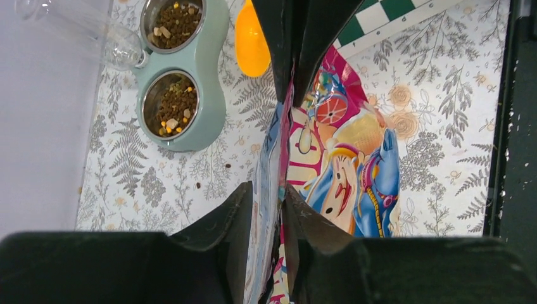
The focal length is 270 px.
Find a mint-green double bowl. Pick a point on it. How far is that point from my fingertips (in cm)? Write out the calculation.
Where the fingertips would meet: pixel (265, 189), depth ≈ 14.9 cm
Mint-green double bowl: pixel (190, 60), depth ≈ 44.1 cm
Ahead = object depth - fingertip depth = 44.1 - 14.9 = 29.2 cm
Right of the fingertips ≈ -12.6 cm
Down from the fingertips ≈ -17.2 cm
Straight-line distance = sqrt(ahead^2 + right^2 + down^2) = sqrt(29.2^2 + (-12.6)^2 + (-17.2)^2) = 36.2 cm
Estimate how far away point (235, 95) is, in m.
0.468
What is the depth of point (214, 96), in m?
0.454
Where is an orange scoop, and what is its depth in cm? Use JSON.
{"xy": [252, 54], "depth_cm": 41.1}
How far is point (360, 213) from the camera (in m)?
0.218
